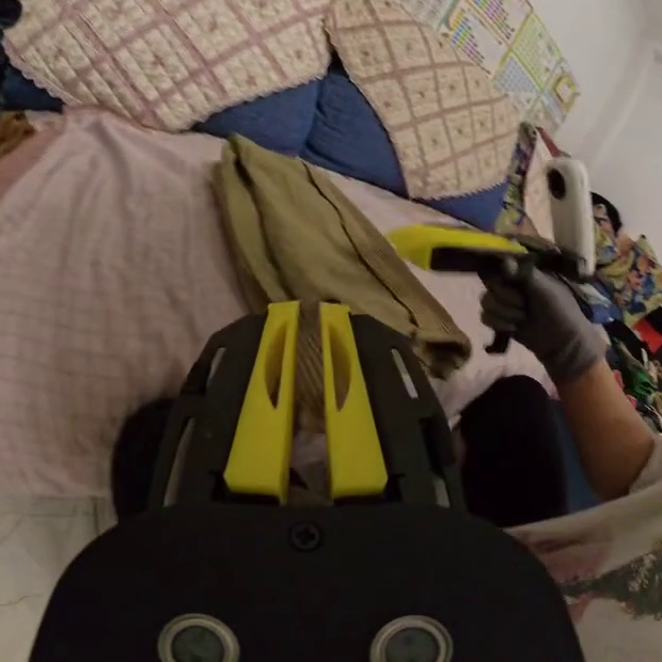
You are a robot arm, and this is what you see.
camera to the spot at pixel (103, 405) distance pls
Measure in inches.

10.1 in.

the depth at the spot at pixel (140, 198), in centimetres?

39.2 cm.

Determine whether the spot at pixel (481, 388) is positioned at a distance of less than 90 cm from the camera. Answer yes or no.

Yes.

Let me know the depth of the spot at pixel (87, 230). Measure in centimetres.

31.1 cm.

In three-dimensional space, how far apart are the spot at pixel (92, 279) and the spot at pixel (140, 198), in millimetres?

189 mm.

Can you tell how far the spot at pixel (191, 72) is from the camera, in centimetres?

52.7 cm.

